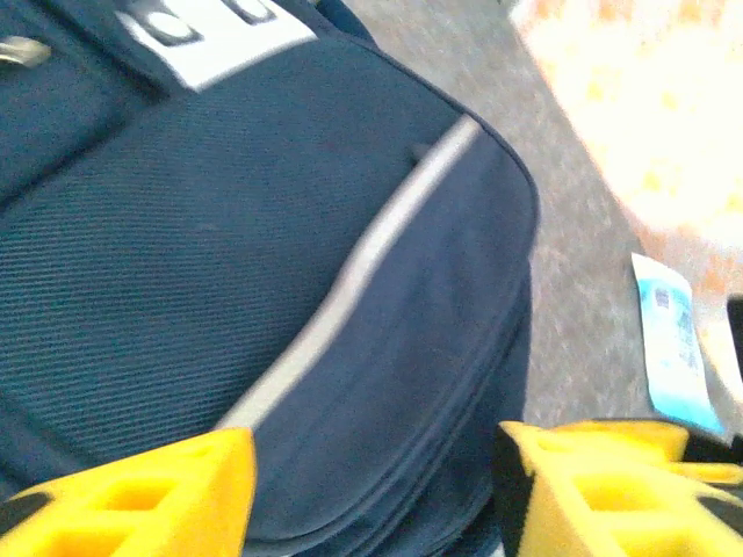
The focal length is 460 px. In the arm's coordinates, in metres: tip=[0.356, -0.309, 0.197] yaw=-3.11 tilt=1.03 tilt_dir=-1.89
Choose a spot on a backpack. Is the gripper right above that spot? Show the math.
Backpack: pixel (264, 234)
Going straight down, the gripper lands at: (268, 474)
Offset right in the image ≈ -0.011 m
Offset up in the image ≈ 0.087 m
Image right, in the arm's axes = (cos(yaw), sin(yaw)) = (cos(-3.11), sin(-3.11)) = (-1.000, -0.032)
Image up, in the arm's axes = (-sin(yaw), cos(yaw)) = (0.032, -1.000)
Move = offset right · image right + offset up · image up = -0.011 · (-1.000, -0.032) + 0.087 · (0.032, -1.000) = (0.014, -0.087) m
Goal = tip + move = (0.356, -0.309) + (0.014, -0.087) = (0.370, -0.396) m
Distance to move = √(0.014² + (-0.087)²) = 0.088 m
Lined up (within 0.02 m)? 0.088 ≥ 0.02, so no
